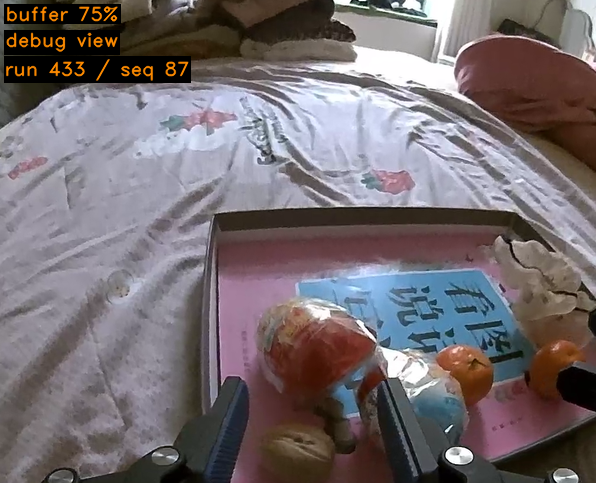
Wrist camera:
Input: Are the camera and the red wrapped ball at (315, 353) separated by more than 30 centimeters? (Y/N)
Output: N
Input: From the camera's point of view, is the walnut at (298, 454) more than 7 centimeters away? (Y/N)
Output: Y
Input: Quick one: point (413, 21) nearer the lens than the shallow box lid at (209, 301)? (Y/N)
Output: N
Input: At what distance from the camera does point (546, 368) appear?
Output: Around 18.3 centimeters
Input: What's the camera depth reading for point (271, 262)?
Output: Around 28.7 centimeters
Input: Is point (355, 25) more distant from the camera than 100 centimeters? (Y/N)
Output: Y
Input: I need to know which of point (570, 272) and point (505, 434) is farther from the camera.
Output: Point (570, 272)
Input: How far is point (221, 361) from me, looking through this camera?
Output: Around 20.8 centimeters
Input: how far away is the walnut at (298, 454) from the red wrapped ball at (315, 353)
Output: Around 4.8 centimeters
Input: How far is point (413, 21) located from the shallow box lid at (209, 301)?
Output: Around 306.3 centimeters
